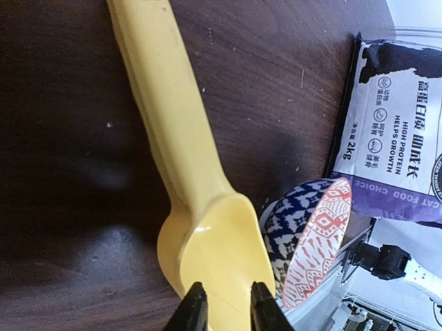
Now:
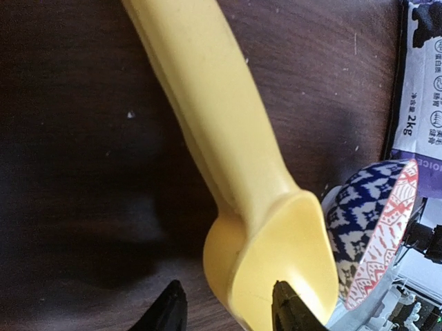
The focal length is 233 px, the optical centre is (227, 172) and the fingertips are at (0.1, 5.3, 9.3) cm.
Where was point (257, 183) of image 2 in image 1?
[201, 183]
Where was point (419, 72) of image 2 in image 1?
[362, 105]
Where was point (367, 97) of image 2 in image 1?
[309, 125]
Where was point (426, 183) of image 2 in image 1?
[363, 202]
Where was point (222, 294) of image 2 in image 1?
[172, 273]
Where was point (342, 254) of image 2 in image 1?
[277, 254]
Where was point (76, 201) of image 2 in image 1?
[57, 190]
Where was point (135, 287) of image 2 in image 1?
[97, 273]
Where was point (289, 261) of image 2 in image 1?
[226, 250]
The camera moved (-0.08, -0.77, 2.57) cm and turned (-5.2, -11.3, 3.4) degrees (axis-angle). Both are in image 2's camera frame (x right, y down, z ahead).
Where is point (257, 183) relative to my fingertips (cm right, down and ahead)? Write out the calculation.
Match in image 1: (201, 183)
Lens distortion: small
Corrected for the turn = (201, 183) rotated by (5.2, 11.3, -3.4) degrees = (247, 162)
Disparity in y = 162 - 183 = -21 px
Pixels from centre = 162 - 172 = -10 px
Depth = (focal length * move down - pixels from centre * move ahead) / disparity = (233 * (-0.77) - (-10) * 2.57) / (-21) = (-179.41 - (-25.7)) / (-21) = -153.71 / (-21) = 7.3 cm
Right of the camera = (x - centre x) * depth / focal length = (257 - 227) * 7.3 / 233 = 0.9 cm
Down from the camera = (y - centre y) * depth / focal length = (183 - 172) * 7.3 / 233 = 0.3 cm
Offset = (right, down, depth) - fingertips = (0.9, 0.3, 7.3) - (0.1, 5.3, 9.3) = (0.8, -5.0, -2.0) cm
Between the fingers? no
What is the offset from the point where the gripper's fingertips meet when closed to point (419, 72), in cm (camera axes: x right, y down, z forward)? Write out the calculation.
Match in image 1: (362, 105)
Lens distortion: too large to triangulate
Depth ~ 16.8 cm
Right of the camera ~ 19.9 cm
Down from the camera ~ -10.3 cm
Offset = (right, down, depth) - fingertips = (19.9, -10.3, 16.8) - (0.1, 5.3, 9.3) = (19.8, -15.6, 7.5) cm
Between the fingers? no
